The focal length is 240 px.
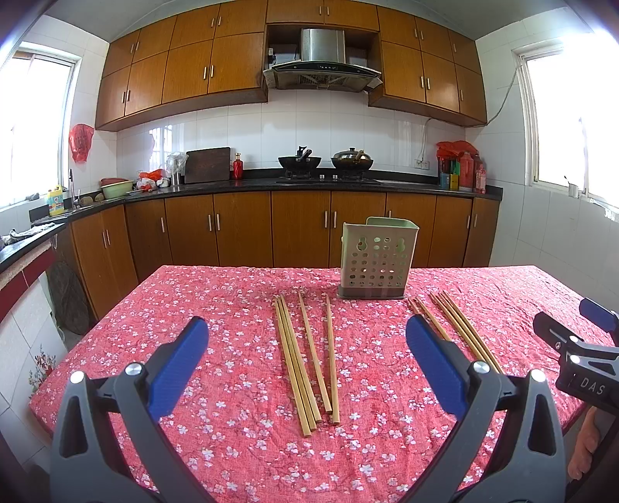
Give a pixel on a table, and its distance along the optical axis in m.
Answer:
(217, 445), 0.161 m

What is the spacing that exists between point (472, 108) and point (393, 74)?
846 mm

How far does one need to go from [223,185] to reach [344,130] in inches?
45.01

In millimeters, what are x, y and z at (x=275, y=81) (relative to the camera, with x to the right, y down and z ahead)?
(-265, -1361, 1522)

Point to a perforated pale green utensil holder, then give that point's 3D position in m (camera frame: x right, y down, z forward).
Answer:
[377, 259], at (0.123, 0.013, 0.413)

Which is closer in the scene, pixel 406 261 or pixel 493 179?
pixel 406 261

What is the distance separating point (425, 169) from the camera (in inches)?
80.14

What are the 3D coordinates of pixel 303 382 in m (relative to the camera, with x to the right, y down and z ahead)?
(-0.006, 0.152, 0.250)

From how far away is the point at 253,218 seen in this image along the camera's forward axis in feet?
4.968

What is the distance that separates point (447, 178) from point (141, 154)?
117.20 inches

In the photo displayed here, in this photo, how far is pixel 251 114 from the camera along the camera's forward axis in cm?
178.2

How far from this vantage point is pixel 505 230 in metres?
1.557

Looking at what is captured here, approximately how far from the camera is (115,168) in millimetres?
1777

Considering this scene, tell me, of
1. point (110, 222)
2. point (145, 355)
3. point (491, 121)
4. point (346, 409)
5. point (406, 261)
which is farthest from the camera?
point (491, 121)

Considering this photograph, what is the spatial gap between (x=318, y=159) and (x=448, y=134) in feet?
4.957

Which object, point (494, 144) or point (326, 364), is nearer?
point (326, 364)

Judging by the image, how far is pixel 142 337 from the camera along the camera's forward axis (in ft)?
0.962

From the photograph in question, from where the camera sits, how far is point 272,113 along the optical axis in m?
1.795

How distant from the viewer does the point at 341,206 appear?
5.034ft
